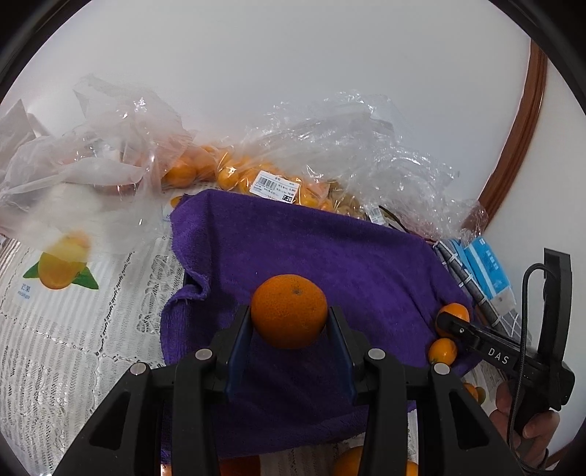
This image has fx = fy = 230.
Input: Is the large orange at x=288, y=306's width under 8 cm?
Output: yes
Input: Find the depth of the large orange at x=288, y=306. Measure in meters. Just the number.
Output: 0.11
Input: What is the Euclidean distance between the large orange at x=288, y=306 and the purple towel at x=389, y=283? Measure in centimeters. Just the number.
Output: 19
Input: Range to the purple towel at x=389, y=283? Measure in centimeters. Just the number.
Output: 25
